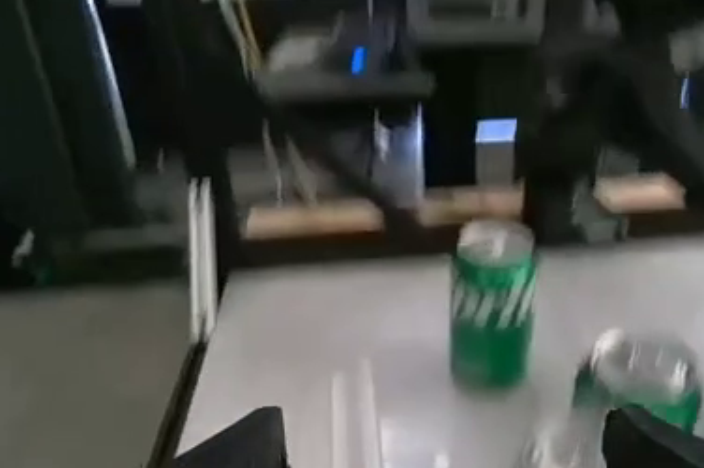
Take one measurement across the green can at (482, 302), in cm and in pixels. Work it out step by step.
True size ≈ 6.0 cm
Opposite edges: (450, 301), (532, 306)
Size in the image = √((532 - 450)² + (306 - 301)²) = 82 px
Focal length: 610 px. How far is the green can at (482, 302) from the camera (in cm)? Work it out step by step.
Distance = focal length × true size / size in the image = 610 × 6.0 / 82 = 44.6 cm
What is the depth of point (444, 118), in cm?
118.9
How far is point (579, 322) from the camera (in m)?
0.57
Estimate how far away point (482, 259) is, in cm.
42.6
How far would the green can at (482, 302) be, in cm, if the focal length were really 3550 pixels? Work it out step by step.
Distance = focal length × true size / size in the image = 3550 × 6.0 / 82 = 259.8 cm
